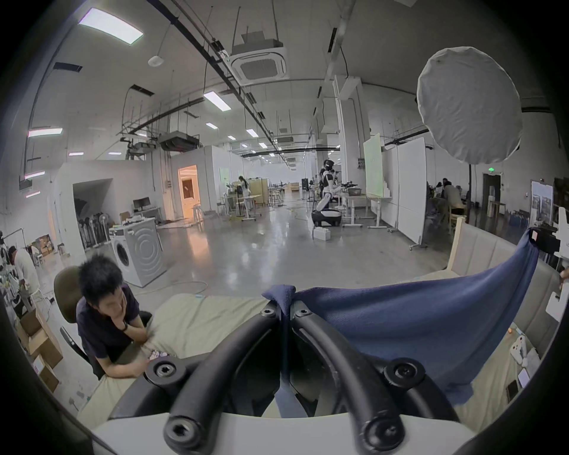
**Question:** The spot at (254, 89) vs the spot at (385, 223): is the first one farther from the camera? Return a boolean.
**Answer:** true

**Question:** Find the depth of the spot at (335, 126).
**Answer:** 5.75 m

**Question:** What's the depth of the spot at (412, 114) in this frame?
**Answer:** 4.67 m

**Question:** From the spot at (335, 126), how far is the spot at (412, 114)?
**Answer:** 3.61 m

